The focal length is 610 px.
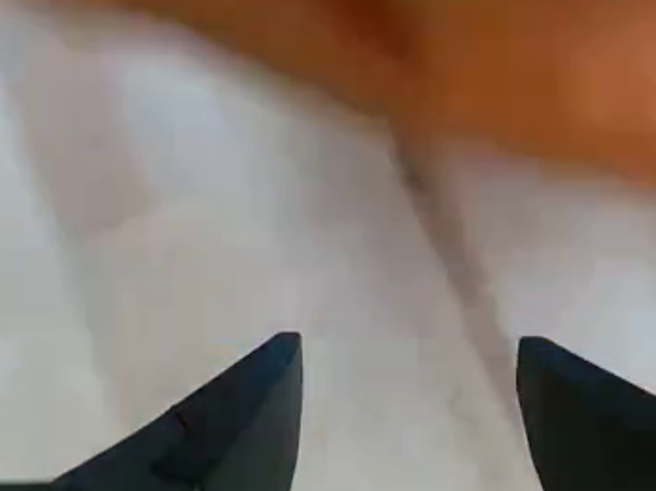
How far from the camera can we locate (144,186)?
16.5cm

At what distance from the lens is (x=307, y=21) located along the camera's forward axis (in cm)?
16.4

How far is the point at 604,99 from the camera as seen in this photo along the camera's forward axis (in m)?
0.152

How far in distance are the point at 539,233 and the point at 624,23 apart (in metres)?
0.059

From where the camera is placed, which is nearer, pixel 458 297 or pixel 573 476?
pixel 573 476

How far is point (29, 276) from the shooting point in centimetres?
16.6

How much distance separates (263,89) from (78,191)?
57 millimetres

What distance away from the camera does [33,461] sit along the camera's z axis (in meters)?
0.160

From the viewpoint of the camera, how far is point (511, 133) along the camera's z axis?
154 mm

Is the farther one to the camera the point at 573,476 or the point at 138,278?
the point at 138,278

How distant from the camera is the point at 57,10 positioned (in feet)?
0.569

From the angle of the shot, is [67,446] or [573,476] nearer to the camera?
[573,476]

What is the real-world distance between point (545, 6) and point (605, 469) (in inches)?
4.88

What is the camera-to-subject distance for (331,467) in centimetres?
15.0

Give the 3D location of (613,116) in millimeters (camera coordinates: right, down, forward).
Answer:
(72, -33, 151)

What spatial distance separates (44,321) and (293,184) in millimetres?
75

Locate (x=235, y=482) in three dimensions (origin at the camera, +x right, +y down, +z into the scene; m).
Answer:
(-0.010, 0.026, 0.067)

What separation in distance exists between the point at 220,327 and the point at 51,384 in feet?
0.155

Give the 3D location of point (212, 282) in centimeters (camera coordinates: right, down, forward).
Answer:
(-2.9, 1.0, 15.9)

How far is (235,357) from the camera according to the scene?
157 millimetres

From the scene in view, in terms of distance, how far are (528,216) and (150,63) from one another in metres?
0.108
